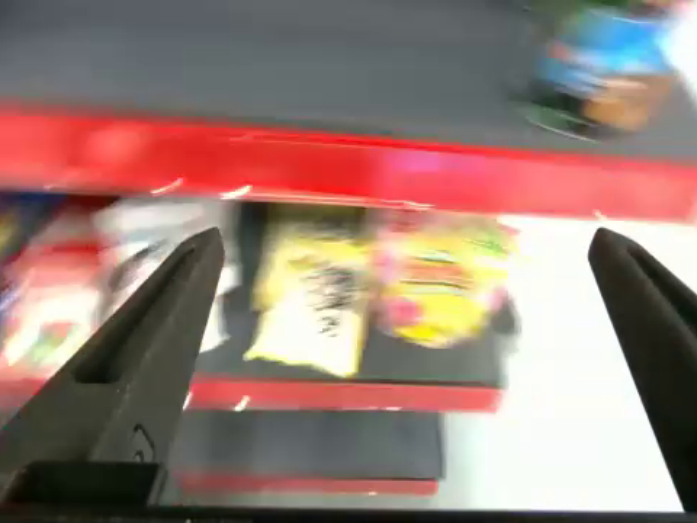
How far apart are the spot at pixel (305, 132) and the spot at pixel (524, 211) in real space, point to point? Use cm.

14.3 cm.

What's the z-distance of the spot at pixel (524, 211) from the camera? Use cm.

29.6 cm.

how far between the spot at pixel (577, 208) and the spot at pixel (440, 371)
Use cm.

39.3 cm.

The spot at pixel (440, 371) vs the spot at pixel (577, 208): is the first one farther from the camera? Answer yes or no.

Yes.

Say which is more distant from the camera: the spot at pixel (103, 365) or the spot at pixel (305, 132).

The spot at pixel (305, 132).

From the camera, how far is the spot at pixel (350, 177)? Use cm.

27.5 cm.

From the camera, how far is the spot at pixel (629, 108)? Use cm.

26.5 cm.

